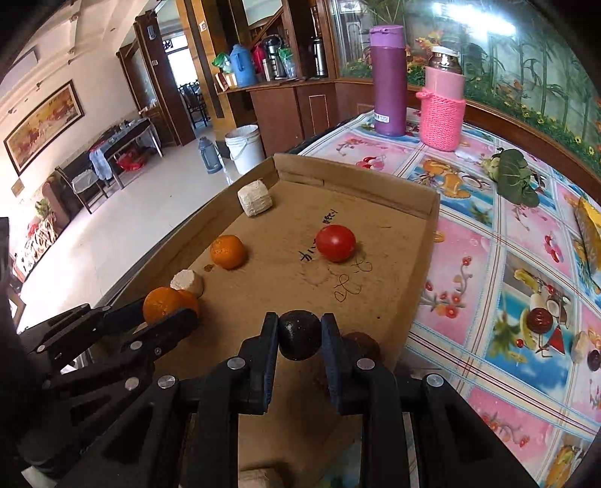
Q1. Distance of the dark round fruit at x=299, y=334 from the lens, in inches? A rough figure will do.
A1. About 4 in from the camera.

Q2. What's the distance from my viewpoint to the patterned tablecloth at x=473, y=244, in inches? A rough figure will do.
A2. The patterned tablecloth at x=473, y=244 sits about 7 in away.

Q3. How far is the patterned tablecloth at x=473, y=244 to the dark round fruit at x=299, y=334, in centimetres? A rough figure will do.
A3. It comes to 20 cm.

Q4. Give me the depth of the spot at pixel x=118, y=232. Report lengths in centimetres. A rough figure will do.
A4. Looks like 182 cm.

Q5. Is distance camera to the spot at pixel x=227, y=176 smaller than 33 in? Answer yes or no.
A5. no

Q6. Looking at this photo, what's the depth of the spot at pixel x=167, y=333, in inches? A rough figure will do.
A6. Roughly 4 in.

